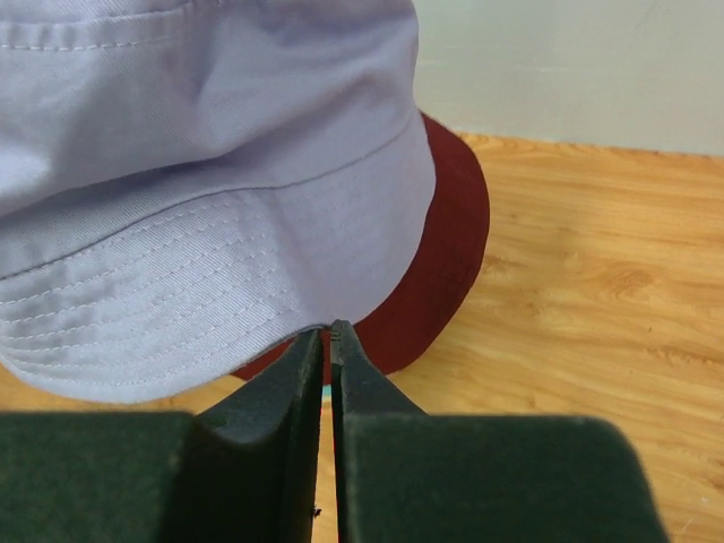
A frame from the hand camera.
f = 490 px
1. In this photo, does pixel x=50, y=123 lie less than 20cm from the point the shot was taken from?
Yes
2. In this photo, does pixel x=397, y=113 lie less than 8.1cm from the point the shot was taken from?
No
3. In this photo, does pixel x=132, y=132 lie less than 20cm from the point the shot was taken from?
Yes
4. In this photo, does pixel x=372, y=393 lie less than 4cm from the point the shot was taken from?
No
5. In this photo, does pixel x=94, y=276 lie less than 30cm from the point the shot was taken from?
Yes
